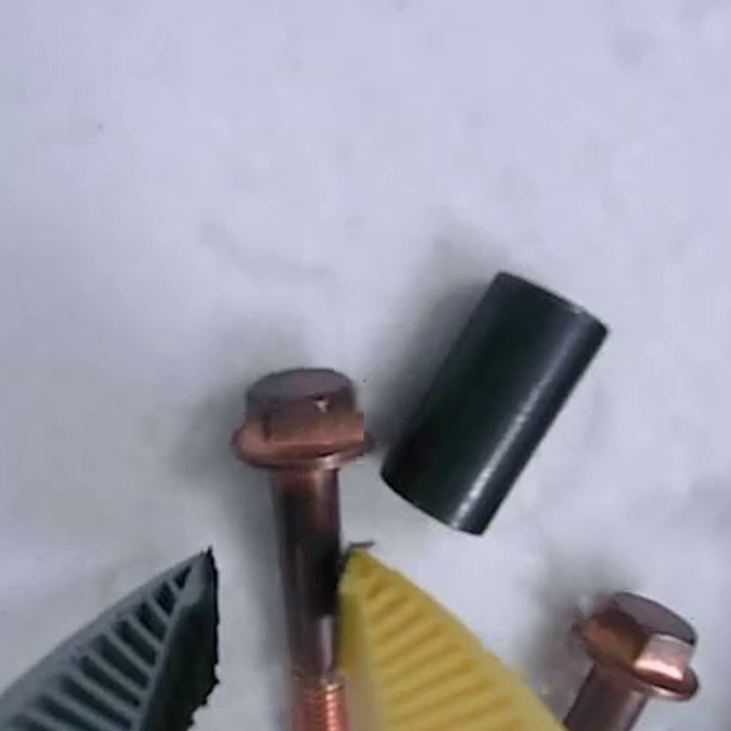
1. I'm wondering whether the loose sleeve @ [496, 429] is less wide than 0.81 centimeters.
Nope.
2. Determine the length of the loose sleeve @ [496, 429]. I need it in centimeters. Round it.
4 centimeters, roughly.
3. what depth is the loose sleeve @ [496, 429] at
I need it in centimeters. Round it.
It's about 13 centimeters away.
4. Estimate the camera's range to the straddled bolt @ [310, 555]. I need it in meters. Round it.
Its depth is about 0.14 meters.
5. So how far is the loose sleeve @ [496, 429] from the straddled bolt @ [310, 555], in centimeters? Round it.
~4 centimeters
